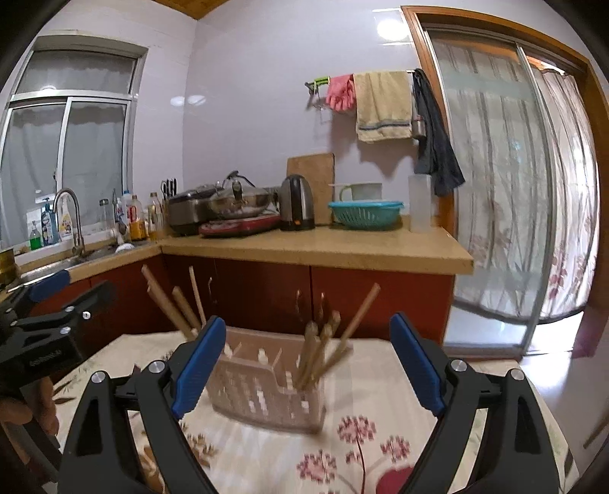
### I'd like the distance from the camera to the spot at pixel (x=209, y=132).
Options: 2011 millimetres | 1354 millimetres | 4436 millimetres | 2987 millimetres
1354 millimetres

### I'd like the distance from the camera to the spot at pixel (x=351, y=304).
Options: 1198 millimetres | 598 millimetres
598 millimetres

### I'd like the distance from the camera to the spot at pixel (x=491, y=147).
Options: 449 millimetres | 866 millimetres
866 millimetres

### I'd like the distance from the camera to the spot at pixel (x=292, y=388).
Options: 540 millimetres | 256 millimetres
256 millimetres

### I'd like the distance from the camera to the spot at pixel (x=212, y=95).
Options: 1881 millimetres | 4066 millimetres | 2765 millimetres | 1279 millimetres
1279 millimetres

